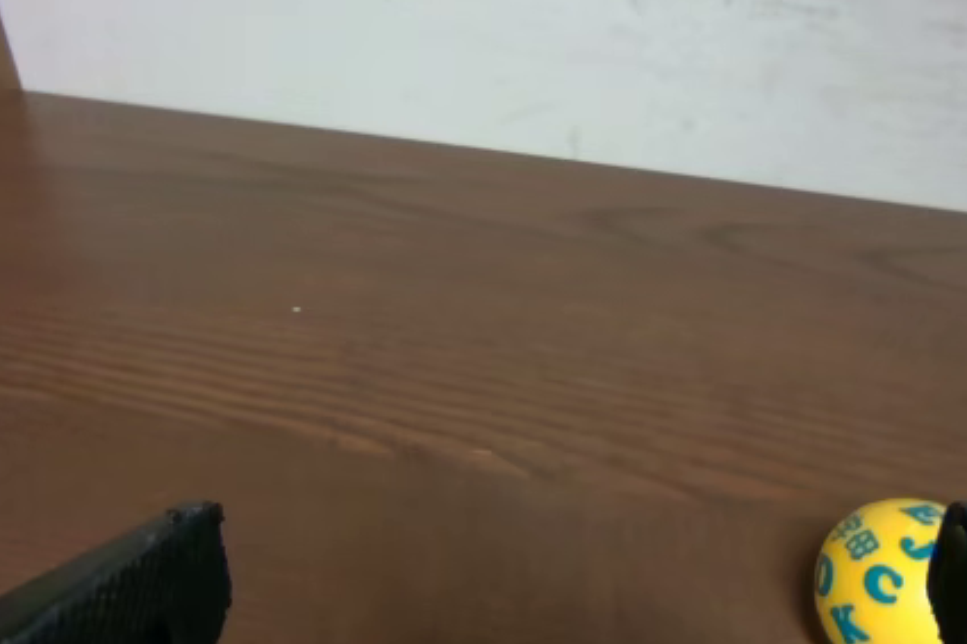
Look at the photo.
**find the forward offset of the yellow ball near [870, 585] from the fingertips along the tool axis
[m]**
approx. 0.095 m

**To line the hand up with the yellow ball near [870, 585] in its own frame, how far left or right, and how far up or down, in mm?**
right: 95 mm and down: 116 mm

